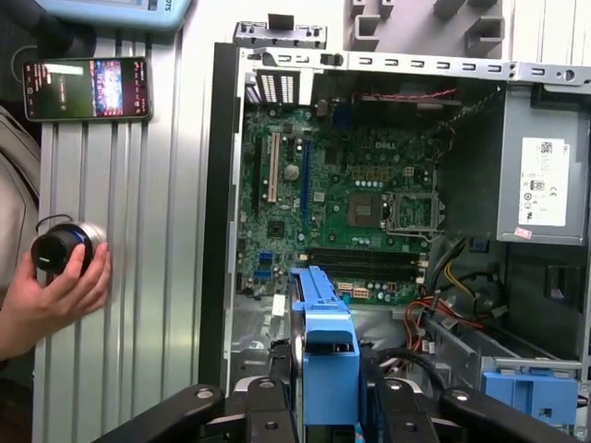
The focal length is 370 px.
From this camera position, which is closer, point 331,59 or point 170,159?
point 331,59

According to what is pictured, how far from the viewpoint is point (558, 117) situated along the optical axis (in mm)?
322

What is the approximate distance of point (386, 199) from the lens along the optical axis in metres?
0.462

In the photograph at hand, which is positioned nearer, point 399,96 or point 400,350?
point 399,96

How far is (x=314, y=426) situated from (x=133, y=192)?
0.430m

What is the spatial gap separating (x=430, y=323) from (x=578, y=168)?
0.219 m

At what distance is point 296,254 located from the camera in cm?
46.5

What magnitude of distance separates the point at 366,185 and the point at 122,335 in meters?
0.381

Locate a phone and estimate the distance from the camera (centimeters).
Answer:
(88, 89), 46.7 centimeters

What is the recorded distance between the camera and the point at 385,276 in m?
0.461

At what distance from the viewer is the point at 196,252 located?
1.587 ft

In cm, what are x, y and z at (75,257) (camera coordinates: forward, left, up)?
(43.8, 26.6, -3.7)

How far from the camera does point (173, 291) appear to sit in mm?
485

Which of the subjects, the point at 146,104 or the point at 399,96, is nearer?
the point at 399,96

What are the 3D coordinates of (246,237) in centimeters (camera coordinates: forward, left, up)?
(46.4, 6.2, -1.5)

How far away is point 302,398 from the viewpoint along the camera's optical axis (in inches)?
5.27

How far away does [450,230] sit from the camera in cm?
42.5

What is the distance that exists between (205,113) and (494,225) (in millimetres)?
365
